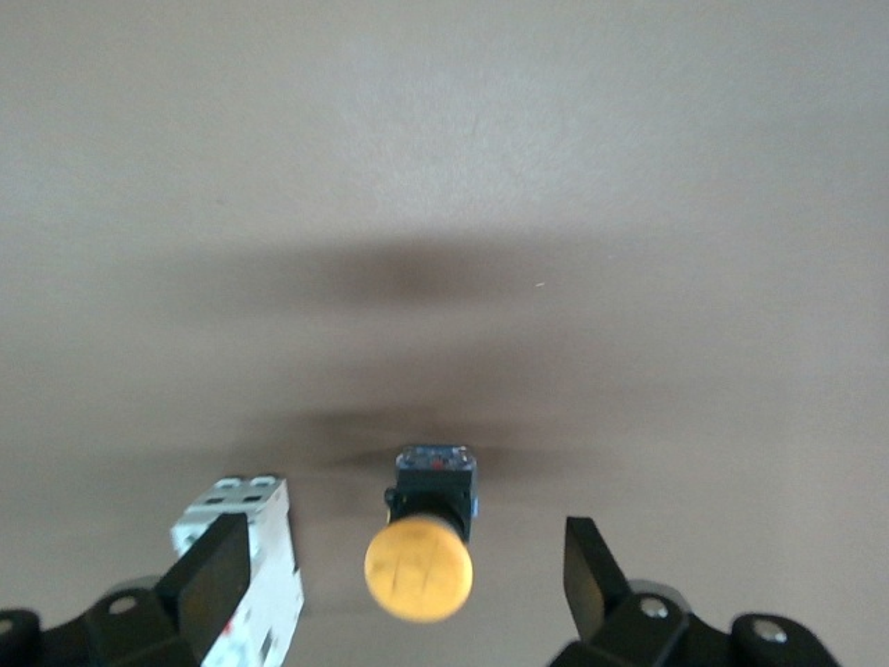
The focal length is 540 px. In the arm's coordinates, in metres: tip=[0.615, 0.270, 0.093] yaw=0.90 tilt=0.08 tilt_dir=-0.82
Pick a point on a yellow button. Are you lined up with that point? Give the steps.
Yellow button: pixel (418, 564)
Where the gripper would land: (425, 422)
Error right in the picture ≈ 0.000 m
Error up in the picture ≈ -0.024 m
Picture right, in the arm's axes = (cos(yaw), sin(yaw)) = (cos(0.90), sin(0.90)) = (0.622, 0.783)
Picture up, in the arm's axes = (-sin(yaw), cos(yaw)) = (-0.783, 0.622)
Move = error right · picture right + error up · picture up = 0.000 · (0.622, 0.783) + (-0.024) · (-0.783, 0.622) = (0.019, -0.015) m
New position = tip + move = (0.615, 0.270) + (0.019, -0.015) = (0.634, 0.255) m
Length of the move = √(0.019² + (-0.015)²) = 0.024 m
Lined up (within 0.02 m)? 0.024 ≥ 0.02, so no
